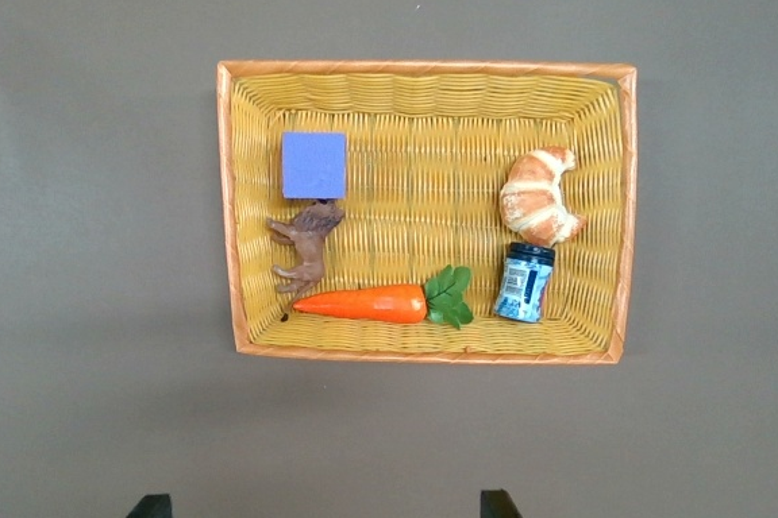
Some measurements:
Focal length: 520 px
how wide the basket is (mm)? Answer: 395 mm.
